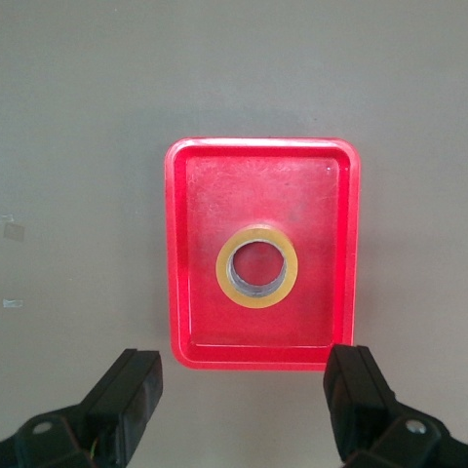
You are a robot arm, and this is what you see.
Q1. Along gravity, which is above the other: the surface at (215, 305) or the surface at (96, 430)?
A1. The surface at (96, 430).

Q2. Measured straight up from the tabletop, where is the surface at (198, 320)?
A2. 0.0 centimetres.

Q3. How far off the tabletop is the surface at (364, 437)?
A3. 42.7 centimetres.

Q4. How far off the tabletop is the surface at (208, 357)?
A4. 2.0 centimetres.

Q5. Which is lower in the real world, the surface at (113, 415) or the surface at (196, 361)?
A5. The surface at (196, 361).

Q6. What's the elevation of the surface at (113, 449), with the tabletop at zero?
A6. 44.0 centimetres.

